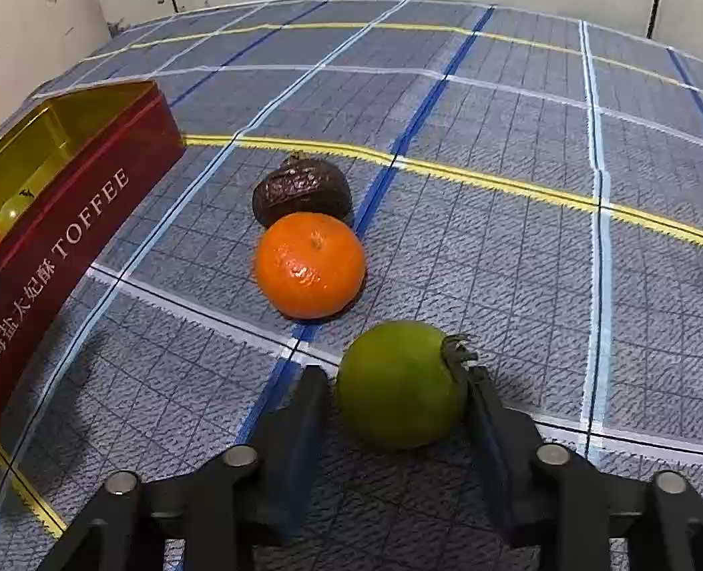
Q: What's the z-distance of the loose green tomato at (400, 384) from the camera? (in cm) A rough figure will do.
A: 10 cm
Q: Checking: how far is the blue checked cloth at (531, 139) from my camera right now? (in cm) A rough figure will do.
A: 20 cm
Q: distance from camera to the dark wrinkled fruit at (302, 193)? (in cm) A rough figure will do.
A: 15 cm
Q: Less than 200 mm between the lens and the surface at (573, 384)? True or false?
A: true
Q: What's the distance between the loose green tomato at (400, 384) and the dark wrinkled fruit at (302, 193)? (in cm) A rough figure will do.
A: 8 cm
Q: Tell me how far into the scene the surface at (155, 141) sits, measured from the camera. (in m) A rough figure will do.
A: 0.21 m
